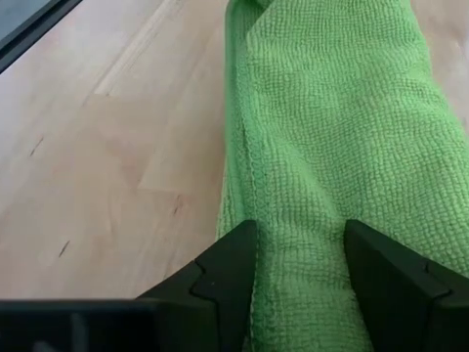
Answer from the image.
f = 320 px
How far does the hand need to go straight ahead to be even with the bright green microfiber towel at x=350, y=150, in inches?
0.8 inches

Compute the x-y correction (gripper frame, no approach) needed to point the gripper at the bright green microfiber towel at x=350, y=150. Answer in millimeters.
right by 18 millimeters, up by 23 millimeters

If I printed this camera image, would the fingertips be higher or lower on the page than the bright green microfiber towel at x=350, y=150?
lower

